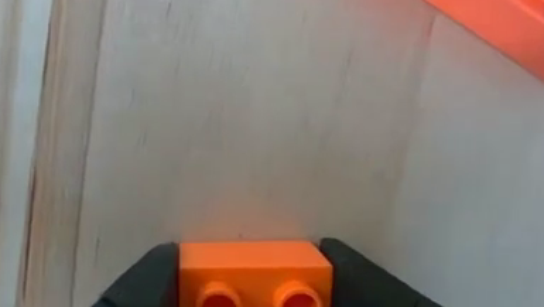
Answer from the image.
[INFO] the spot at pixel (459,64) depth value: 12.3 centimetres
[INFO] sensor-to-spot at pixel (397,78) distance: 12.0 centimetres
[INFO] direct distance the spot at pixel (407,45)–the spot at pixel (334,89): 2.1 centimetres
[INFO] line length the spot at pixel (359,180) to the spot at pixel (185,227): 4.5 centimetres
